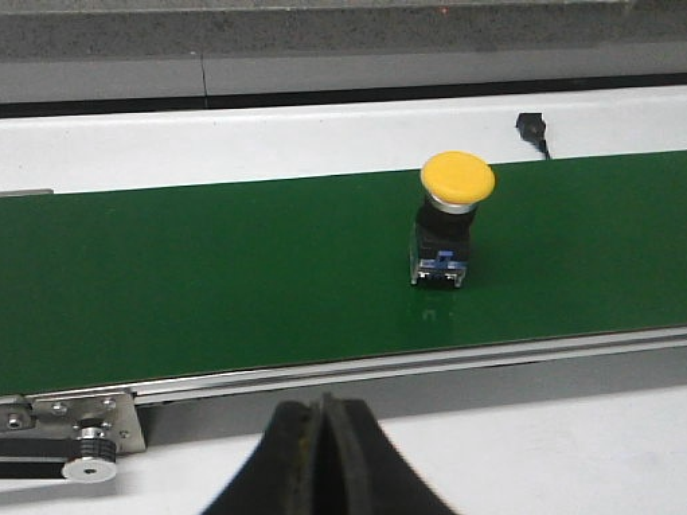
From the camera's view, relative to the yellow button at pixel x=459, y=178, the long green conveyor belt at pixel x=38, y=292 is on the left.
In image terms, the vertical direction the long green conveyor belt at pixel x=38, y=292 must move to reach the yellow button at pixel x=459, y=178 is up.
